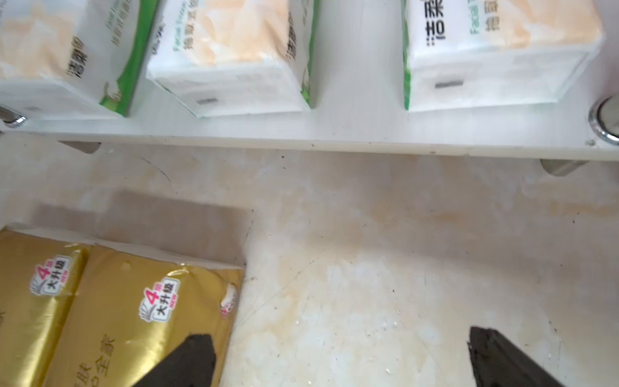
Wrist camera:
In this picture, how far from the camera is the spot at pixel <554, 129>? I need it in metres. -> Approx. 0.157 metres
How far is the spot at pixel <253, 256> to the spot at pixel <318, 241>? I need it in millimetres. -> Approx. 62 millimetres
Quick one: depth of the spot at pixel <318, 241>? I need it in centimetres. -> Approx. 24.7 centimetres
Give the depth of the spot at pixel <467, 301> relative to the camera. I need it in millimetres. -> Approx. 203 millimetres
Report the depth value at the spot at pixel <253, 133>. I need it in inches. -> Approx. 8.5 inches
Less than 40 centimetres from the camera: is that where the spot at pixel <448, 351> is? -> Yep
